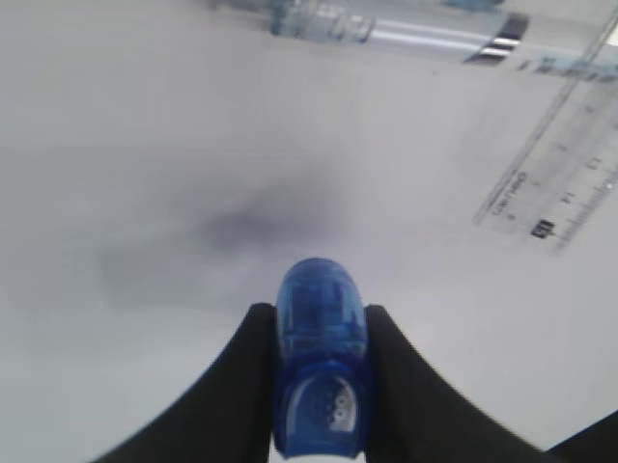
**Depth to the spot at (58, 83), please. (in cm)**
About 10.0 cm from the camera.

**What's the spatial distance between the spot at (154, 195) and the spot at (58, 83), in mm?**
It's about 31 mm.

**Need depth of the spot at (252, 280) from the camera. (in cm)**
Its depth is about 13.3 cm.

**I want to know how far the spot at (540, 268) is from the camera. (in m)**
0.146 m or so.

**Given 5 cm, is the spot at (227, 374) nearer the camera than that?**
No

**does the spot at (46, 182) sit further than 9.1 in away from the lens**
No

